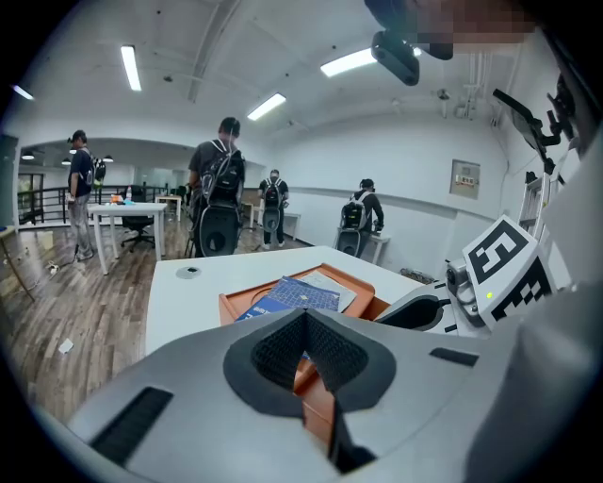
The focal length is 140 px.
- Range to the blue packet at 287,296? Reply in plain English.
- Estimated at 0.2 m.
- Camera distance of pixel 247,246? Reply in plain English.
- Close to 2.7 m.
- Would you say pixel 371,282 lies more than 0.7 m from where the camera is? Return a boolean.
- False
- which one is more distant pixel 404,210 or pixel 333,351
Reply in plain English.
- Pixel 404,210 is deeper.
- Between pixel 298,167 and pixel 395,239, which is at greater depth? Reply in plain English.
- It's pixel 298,167.
